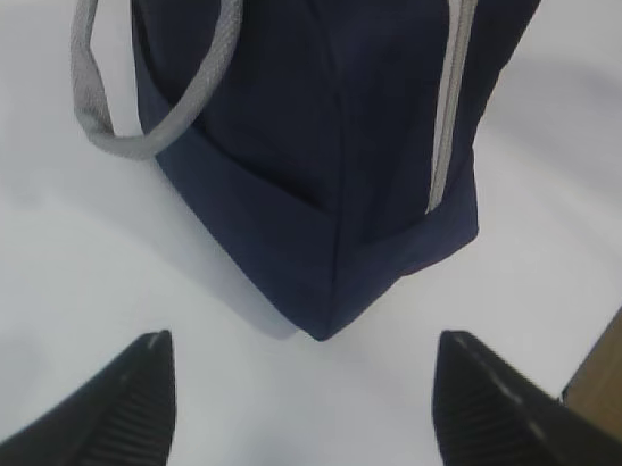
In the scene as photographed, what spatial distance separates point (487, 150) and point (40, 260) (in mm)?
354

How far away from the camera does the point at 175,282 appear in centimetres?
38.1

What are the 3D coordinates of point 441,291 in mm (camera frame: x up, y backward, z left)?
(-42, -402, -93)

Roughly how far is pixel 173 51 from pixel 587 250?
0.332m

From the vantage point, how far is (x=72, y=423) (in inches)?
3.20

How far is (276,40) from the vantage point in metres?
0.214

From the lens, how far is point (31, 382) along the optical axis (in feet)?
1.112

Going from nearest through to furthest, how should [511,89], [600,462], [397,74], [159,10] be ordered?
[600,462]
[397,74]
[159,10]
[511,89]

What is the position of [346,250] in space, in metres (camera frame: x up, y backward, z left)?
(-0.008, -0.261, -0.016)

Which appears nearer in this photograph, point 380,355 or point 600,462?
point 600,462

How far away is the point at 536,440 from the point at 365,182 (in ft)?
0.524

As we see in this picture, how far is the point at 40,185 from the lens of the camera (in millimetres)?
403

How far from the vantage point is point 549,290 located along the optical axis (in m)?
0.412

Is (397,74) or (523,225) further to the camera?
(523,225)

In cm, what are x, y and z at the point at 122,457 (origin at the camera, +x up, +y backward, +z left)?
(-3.5, -8.8, 3.0)

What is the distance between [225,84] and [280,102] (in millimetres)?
43

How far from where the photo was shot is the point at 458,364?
0.105 metres

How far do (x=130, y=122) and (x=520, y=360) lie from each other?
33.8cm

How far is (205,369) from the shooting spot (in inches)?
13.99

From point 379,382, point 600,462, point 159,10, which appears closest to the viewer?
point 600,462

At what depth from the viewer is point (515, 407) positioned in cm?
8.7

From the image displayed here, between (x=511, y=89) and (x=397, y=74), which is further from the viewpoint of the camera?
(x=511, y=89)

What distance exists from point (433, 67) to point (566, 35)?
0.418 m
